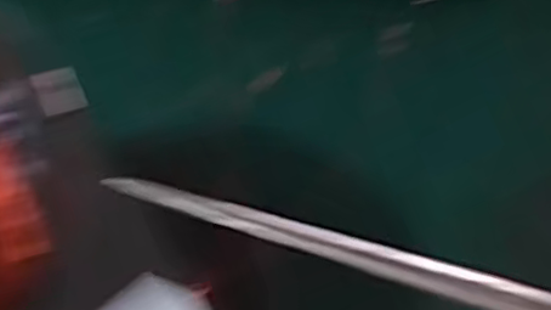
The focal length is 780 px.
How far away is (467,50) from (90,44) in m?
0.170

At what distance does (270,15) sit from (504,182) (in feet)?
0.424

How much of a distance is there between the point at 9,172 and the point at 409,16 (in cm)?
22.9

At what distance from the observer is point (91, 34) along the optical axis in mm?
347

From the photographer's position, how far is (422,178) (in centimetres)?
32.1

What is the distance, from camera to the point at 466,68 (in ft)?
1.155

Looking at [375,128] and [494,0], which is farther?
[494,0]

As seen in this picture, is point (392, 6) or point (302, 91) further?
point (392, 6)

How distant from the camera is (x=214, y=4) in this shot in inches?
14.24

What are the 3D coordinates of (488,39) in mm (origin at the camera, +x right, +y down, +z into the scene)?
(99, -54, 357)

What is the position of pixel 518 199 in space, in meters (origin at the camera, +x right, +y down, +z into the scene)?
(0.103, 0.019, 0.326)

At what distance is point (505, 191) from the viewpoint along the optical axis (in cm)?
32.8

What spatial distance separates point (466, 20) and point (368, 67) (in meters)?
0.073

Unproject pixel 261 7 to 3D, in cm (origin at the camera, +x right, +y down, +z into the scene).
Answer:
(-0.6, -6.8, 36.0)

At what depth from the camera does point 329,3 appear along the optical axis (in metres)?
0.358

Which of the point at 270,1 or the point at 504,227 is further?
the point at 270,1

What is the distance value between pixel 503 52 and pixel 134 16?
0.170 meters

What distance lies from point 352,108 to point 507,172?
75 millimetres

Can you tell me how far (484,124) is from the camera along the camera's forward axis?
13.46 inches

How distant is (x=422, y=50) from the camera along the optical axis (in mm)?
355

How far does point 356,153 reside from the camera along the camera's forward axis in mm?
316
